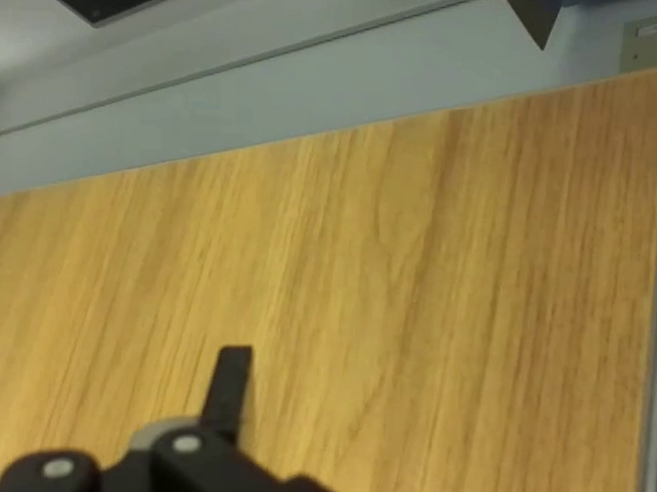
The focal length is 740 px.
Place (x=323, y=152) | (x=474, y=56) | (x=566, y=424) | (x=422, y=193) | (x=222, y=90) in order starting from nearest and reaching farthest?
(x=566, y=424) < (x=422, y=193) < (x=323, y=152) < (x=474, y=56) < (x=222, y=90)

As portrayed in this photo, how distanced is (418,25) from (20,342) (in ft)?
2.02

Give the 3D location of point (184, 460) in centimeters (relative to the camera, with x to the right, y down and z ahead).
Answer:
(-2.2, 3.2, 10.9)

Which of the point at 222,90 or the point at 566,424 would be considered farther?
the point at 222,90

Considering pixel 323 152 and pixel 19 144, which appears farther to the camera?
pixel 19 144

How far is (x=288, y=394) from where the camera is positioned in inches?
9.57

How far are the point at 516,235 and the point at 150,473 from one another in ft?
0.45

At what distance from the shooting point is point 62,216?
37.4 centimetres

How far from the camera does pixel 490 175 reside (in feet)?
0.75

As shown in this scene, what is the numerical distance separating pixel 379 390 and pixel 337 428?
1.9 cm

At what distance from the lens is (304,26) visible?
949 millimetres

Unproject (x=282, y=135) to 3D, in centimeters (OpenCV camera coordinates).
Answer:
(-5.7, -13.5, 91.0)

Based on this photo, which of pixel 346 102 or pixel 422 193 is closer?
pixel 422 193

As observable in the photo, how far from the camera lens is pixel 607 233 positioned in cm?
20.0

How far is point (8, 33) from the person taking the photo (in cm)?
128.1

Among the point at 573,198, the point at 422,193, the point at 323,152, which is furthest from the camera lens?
the point at 323,152

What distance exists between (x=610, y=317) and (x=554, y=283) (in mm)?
18

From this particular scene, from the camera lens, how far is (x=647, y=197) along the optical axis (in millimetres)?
197

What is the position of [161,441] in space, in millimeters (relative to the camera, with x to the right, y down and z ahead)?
(-26, 31, 114)

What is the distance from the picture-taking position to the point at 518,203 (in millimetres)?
219

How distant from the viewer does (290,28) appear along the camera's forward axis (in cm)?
96.3

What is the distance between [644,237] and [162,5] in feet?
3.40

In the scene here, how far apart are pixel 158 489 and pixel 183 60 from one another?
1.04 metres
